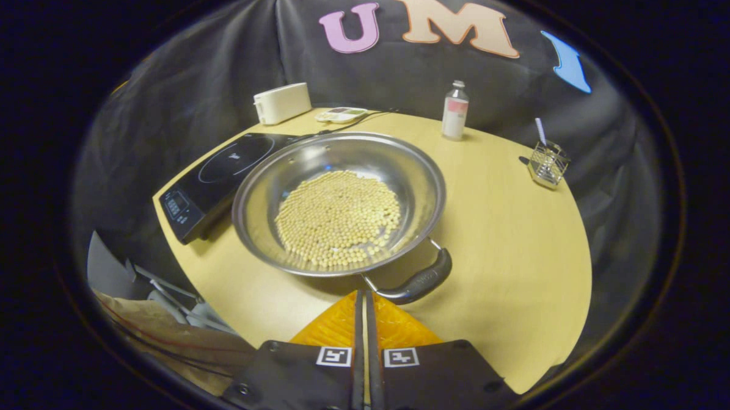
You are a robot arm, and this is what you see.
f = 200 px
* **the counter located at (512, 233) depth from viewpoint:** 9.7 inches.
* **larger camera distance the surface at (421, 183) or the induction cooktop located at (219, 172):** The induction cooktop located at (219, 172).
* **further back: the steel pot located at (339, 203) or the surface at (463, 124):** The surface at (463, 124).
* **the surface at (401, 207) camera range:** 10.5 inches.
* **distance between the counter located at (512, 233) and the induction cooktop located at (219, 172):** 21.9 inches.
